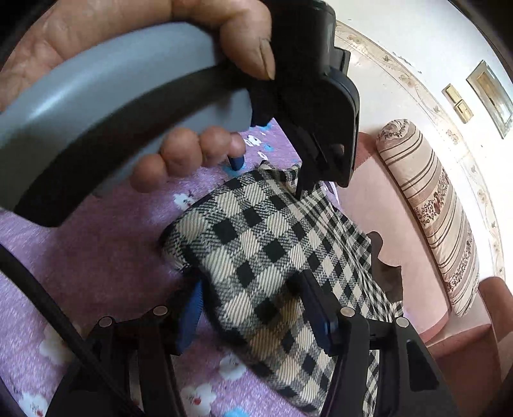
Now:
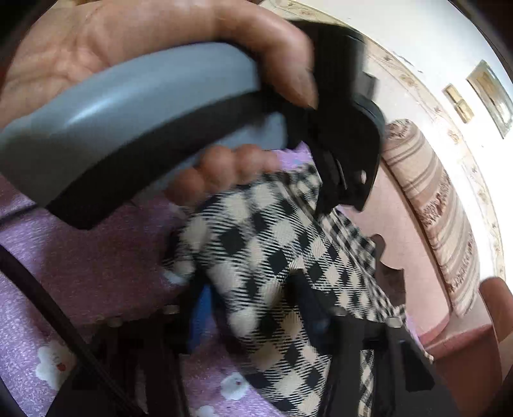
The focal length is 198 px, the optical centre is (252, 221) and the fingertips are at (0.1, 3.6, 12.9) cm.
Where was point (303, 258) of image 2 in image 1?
[302, 248]
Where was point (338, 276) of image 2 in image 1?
[332, 267]
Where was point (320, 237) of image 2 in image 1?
[314, 229]
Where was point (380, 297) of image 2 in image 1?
[376, 292]
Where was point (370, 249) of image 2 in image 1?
[367, 245]
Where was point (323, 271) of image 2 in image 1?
[320, 262]
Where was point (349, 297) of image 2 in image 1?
[342, 289]
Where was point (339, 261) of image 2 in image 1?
[333, 253]
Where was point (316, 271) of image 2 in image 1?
[313, 261]
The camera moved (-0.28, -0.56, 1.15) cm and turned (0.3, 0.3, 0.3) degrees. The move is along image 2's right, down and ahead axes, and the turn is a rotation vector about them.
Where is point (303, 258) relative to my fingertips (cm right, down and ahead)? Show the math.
Same point in image 1: (302, 248)
Lens distortion: too large to triangulate
Estimated depth ≈ 12.1 cm
Right of the camera ≈ 3.2 cm
Down from the camera ≈ 2.4 cm
Offset = (right, down, depth) - fingertips = (3.2, 2.4, 12.1) - (0.1, 3.6, 12.9) = (3.1, -1.2, -0.8) cm
Between the fingers? maybe
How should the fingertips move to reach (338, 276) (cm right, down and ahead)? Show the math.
Same point in image 1: (332, 267)
Lens distortion: small
Without the rotation = (332, 267) rotated by (-0.3, -0.3, -0.3) degrees = (331, 268)
Disparity in y = 268 - 276 = -8 px, too small to triangulate
Estimated depth ≈ 14.1 cm
Right of the camera ≈ 6.7 cm
Down from the camera ≈ 4.3 cm
Offset = (right, down, depth) - fingertips = (6.7, 4.3, 14.1) - (0.1, 3.6, 12.9) = (6.6, 0.7, 1.2) cm
Between the fingers? no
